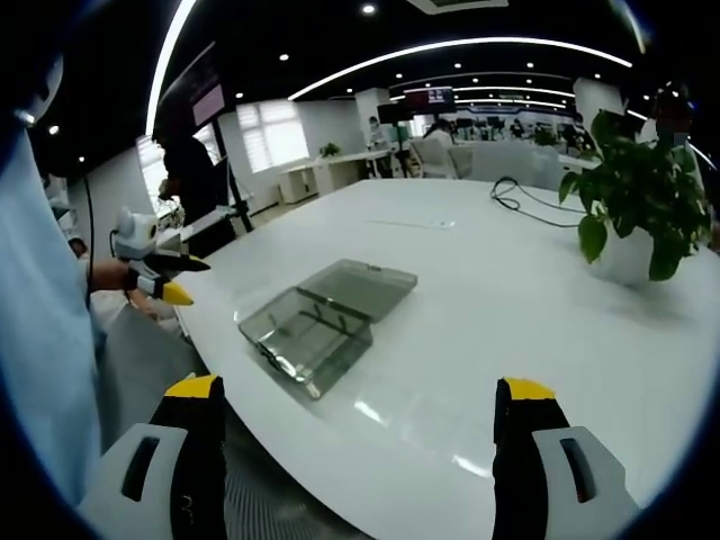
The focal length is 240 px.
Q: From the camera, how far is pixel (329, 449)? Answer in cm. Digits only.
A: 18.8
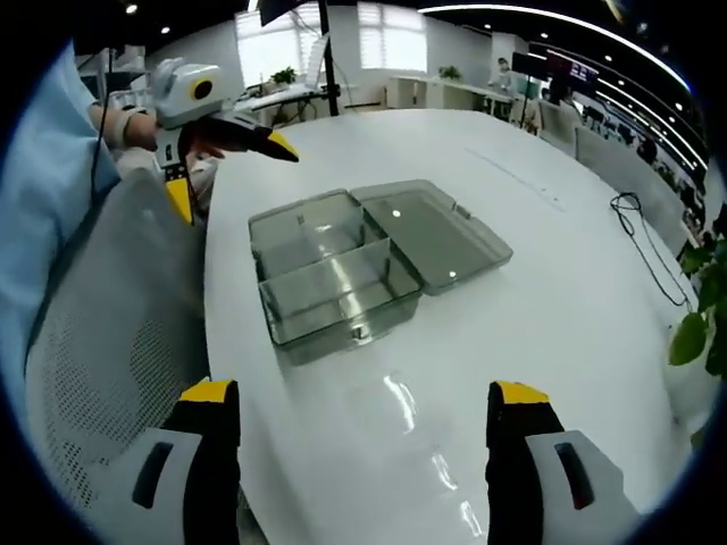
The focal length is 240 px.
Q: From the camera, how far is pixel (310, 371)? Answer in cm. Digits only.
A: 17.7
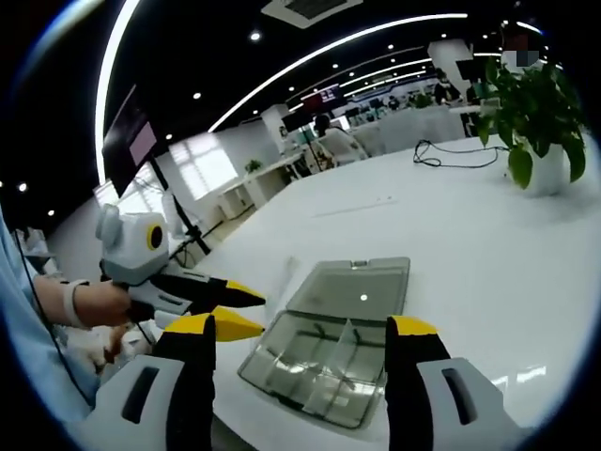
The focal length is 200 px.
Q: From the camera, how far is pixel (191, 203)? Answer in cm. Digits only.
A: 439.6
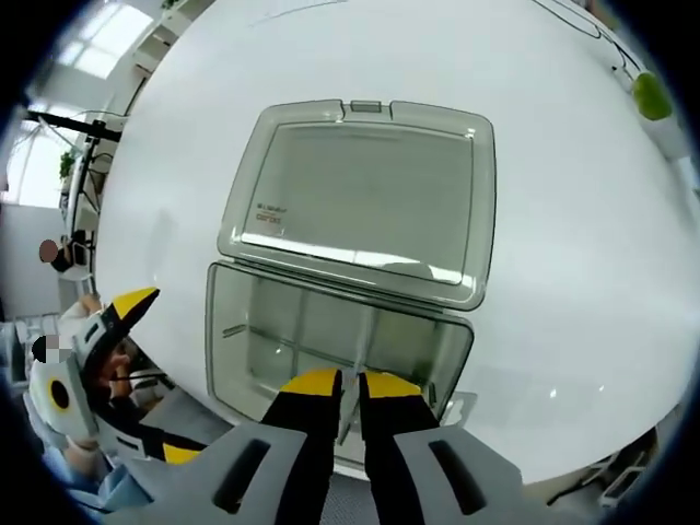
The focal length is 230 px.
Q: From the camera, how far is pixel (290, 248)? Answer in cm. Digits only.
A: 13.4
